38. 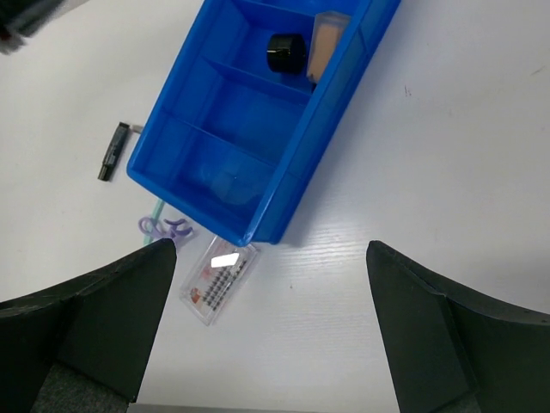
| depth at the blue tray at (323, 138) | 15.2 inches |
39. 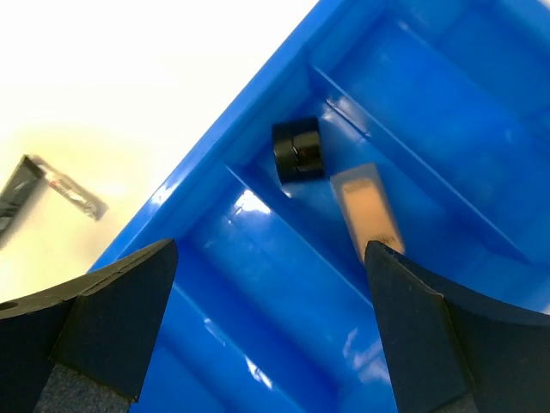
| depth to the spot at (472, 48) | 8.5 inches |
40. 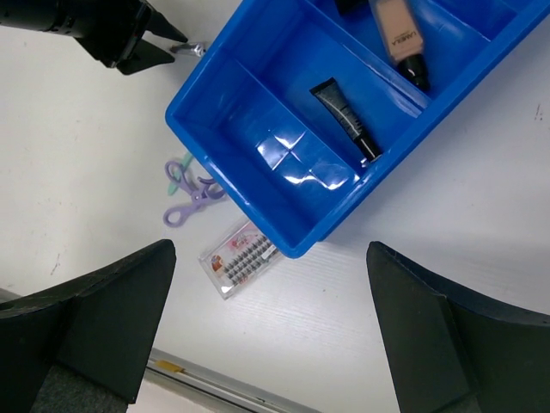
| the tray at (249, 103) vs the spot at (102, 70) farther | the spot at (102, 70) |
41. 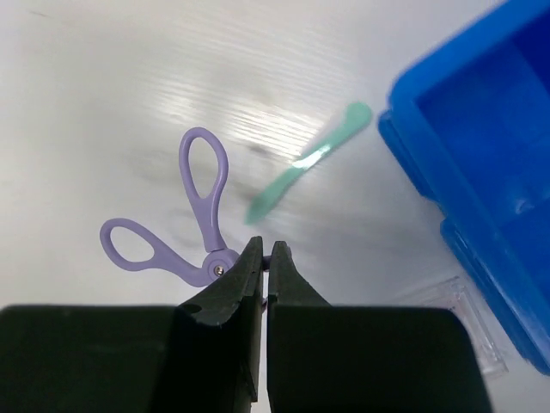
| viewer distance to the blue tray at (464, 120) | 7.6 inches |
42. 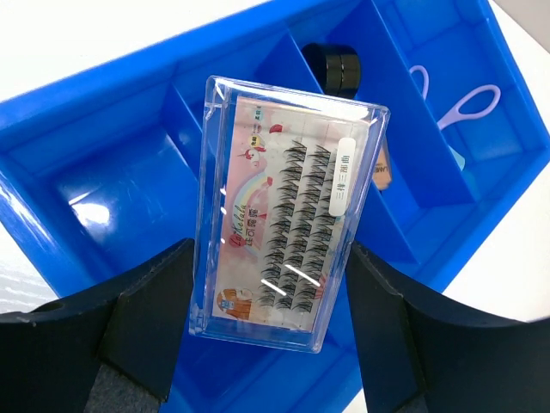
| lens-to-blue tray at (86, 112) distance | 5.8 inches |
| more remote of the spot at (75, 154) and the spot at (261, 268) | the spot at (75, 154) |
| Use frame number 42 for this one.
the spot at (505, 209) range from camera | 9.8 inches |
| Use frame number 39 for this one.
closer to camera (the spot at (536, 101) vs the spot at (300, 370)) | the spot at (536, 101) |
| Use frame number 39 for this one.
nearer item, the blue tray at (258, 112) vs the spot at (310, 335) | the blue tray at (258, 112) |
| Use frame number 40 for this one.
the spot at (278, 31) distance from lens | 13.7 inches |
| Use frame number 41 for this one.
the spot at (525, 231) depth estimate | 7.7 inches |
